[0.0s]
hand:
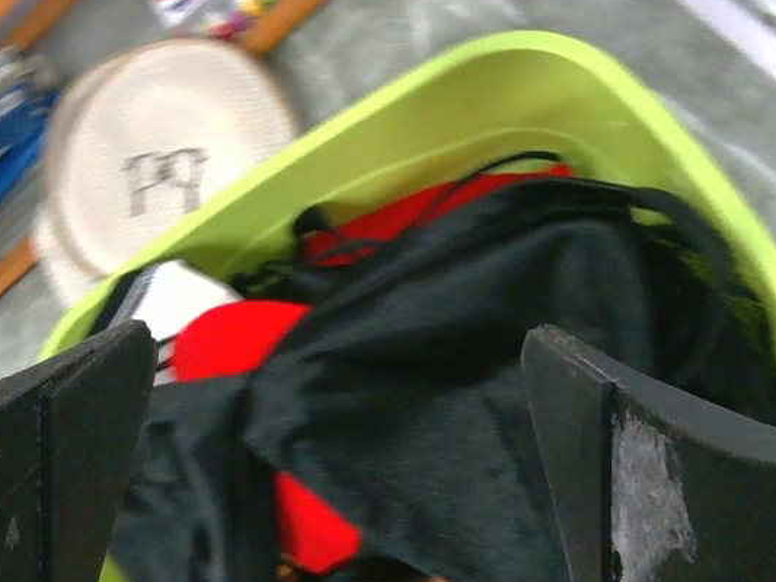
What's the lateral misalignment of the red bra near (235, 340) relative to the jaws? Left by 1.9 in
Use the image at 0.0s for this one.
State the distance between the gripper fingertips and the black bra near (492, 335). 3.7 in
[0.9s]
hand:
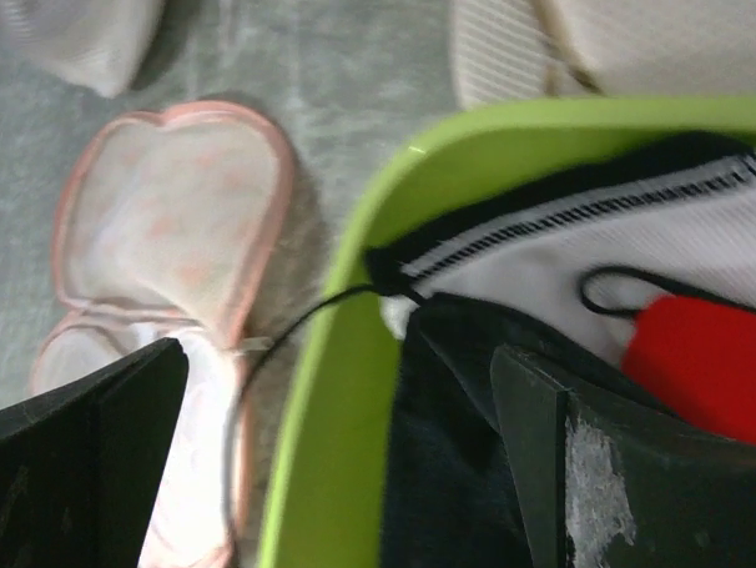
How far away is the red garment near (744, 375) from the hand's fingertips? 3.8 in
